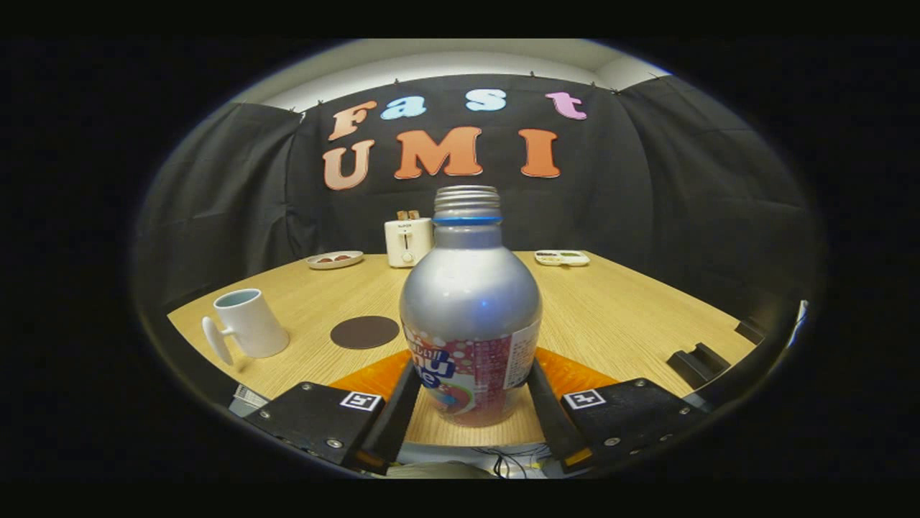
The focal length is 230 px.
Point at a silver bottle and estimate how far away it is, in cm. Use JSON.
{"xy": [471, 304], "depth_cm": 8.8}
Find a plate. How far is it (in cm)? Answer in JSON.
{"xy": [356, 256], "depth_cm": 75.6}
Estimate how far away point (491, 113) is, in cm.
79.1
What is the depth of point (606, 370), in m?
0.178
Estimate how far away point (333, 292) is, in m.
0.460
